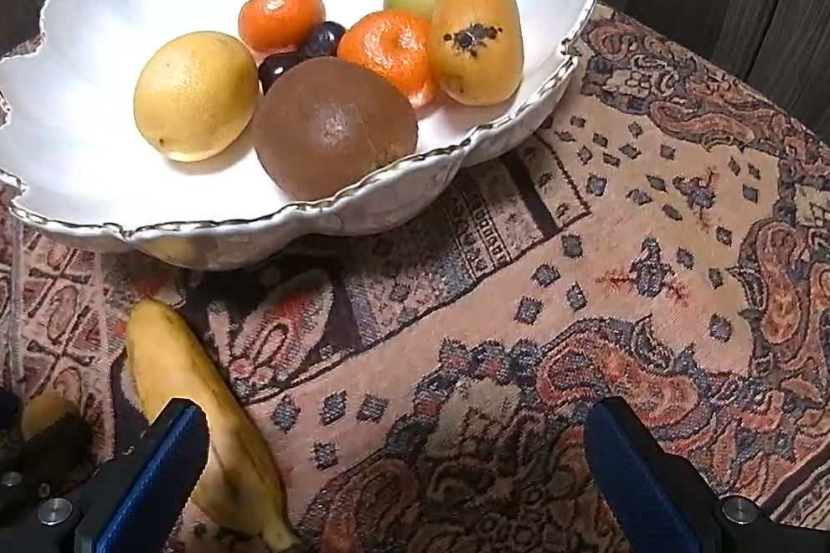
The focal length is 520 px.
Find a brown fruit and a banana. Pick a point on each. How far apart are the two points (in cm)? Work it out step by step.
Brown fruit: at (334, 130), depth ≈ 16.5 cm
Banana: at (232, 457), depth ≈ 13.5 cm
Gap in the image plane ≈ 10.3 cm
Depth gap = 16.5 - 13.5 = 3.0 cm
Total distance = sqrt(gap in the image plane^2 + depth gap^2) = sqrt(10.3^2 + 3.0^2) = 10.7 cm
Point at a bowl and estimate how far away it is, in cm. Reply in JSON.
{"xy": [95, 151], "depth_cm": 21.6}
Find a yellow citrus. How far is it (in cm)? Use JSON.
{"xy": [196, 96], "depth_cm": 18.8}
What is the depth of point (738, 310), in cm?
16.7
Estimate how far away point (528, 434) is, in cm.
15.4
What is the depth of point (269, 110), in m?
0.178
